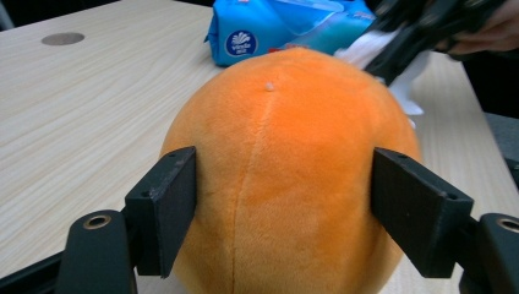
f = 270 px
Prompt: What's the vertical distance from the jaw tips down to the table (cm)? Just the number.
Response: 6.6

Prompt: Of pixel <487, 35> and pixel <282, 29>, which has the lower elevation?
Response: pixel <282, 29>

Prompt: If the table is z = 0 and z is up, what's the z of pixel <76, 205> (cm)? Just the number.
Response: 0.0

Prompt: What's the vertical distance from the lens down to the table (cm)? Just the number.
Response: 14.6

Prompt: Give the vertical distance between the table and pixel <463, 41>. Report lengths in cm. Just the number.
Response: 8.3

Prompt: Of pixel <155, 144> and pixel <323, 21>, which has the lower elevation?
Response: pixel <155, 144>

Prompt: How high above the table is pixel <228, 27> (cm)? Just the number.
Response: 4.9

